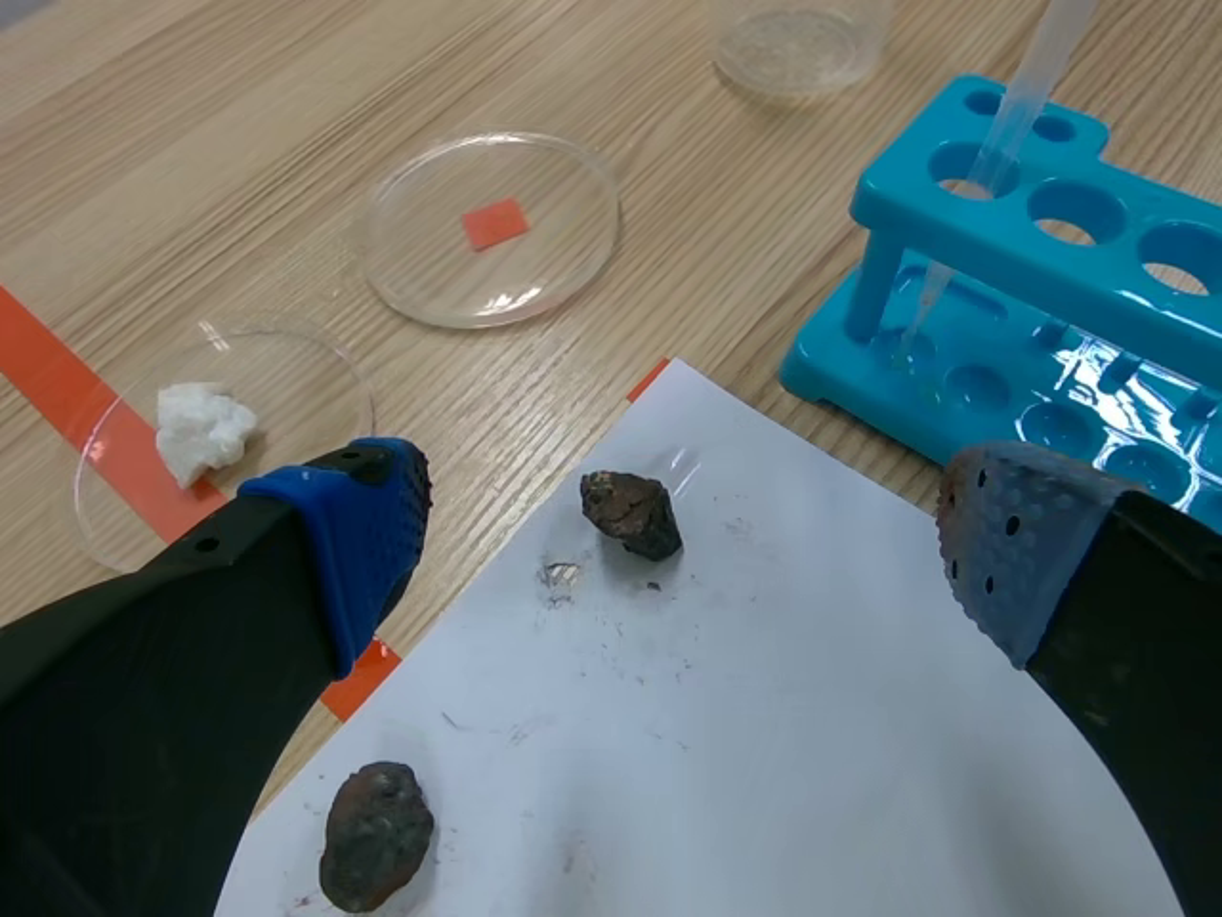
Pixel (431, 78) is 0.0 in above the table.
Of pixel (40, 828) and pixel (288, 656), pixel (40, 828) is higher.
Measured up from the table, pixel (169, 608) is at 4.8 in.
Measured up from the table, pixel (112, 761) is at 4.8 in.
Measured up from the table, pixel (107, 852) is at 4.6 in.
